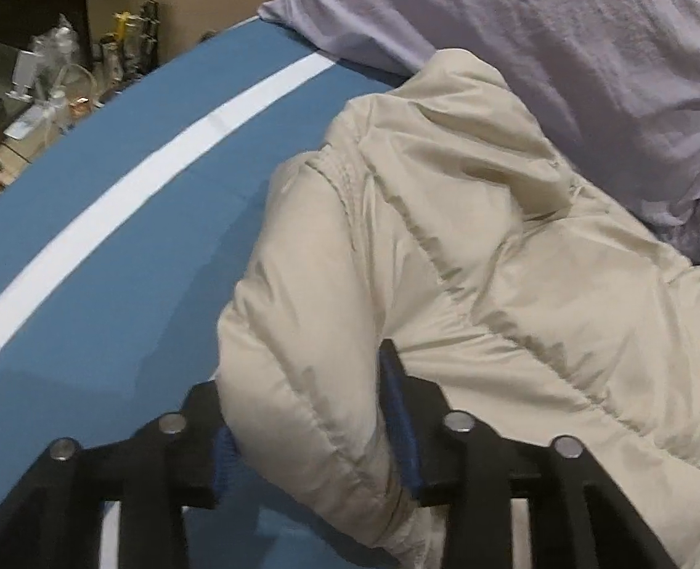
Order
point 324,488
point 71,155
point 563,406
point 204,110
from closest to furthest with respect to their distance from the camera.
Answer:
point 324,488 → point 563,406 → point 71,155 → point 204,110

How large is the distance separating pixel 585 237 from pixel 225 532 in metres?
0.24

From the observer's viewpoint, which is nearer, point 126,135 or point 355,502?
point 355,502

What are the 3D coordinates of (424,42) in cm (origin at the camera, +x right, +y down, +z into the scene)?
(8.3, -24.5, 32.7)

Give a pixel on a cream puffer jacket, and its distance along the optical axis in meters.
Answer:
(502, 289), 0.159 meters

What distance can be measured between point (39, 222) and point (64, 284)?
0.185ft

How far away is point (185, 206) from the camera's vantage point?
0.22 meters

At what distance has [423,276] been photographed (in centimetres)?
14.8

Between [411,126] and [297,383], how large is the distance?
0.13 m

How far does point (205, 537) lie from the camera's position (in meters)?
0.14

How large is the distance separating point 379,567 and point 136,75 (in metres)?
0.90

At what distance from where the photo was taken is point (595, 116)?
31.7 centimetres

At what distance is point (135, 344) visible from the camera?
173mm

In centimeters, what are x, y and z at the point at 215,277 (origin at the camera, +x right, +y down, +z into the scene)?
(-7.4, -0.4, 20.2)

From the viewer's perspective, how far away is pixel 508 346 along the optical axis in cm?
14.7

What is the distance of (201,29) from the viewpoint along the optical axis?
0.59m

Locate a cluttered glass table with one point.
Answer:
(28, 85)

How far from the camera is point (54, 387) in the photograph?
5.81 inches

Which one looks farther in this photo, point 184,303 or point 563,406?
point 184,303
